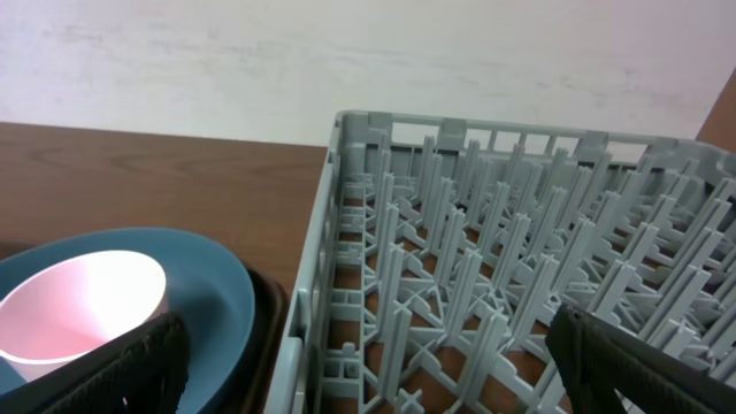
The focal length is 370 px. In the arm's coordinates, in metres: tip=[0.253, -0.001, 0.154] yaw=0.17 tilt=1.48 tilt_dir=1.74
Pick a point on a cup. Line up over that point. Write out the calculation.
Cup: at (93, 294)
Going straight down, the gripper lands: below the picture
Error right in the picture ≈ -0.158 m
Error up in the picture ≈ 0.098 m
Picture right, in the arm's axes = (cos(yaw), sin(yaw)) = (cos(0.17), sin(0.17)) = (0.986, 0.169)
Picture up, in the arm's axes = (-sin(yaw), cos(yaw)) = (-0.169, 0.986)
Move = error right · picture right + error up · picture up = -0.158 · (0.986, 0.169) + 0.098 · (-0.169, 0.986) = (-0.172, 0.070) m
Target = tip + move = (0.253, -0.001) + (-0.172, 0.070) = (0.081, 0.069) m
Distance to move = √((-0.172)² + 0.070²) = 0.186 m
Already lined up (within 0.02 m)? 0.186 ≥ 0.02, so no
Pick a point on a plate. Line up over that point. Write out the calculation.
Plate: at (208, 277)
Going straight down, the gripper lands: below the picture
Error right in the picture ≈ -0.121 m
Error up in the picture ≈ 0.167 m
Picture right, in the arm's axes = (cos(yaw), sin(yaw)) = (cos(0.17), sin(0.17)) = (0.986, 0.169)
Picture up, in the arm's axes = (-sin(yaw), cos(yaw)) = (-0.169, 0.986)
Move = error right · picture right + error up · picture up = -0.121 · (0.986, 0.169) + 0.167 · (-0.169, 0.986) = (-0.148, 0.144) m
Target = tip + move = (0.253, -0.001) + (-0.148, 0.144) = (0.105, 0.143) m
Distance to move = √((-0.148)² + 0.144²) = 0.206 m
Already lined up (within 0.02 m)? 0.206 ≥ 0.02, so no
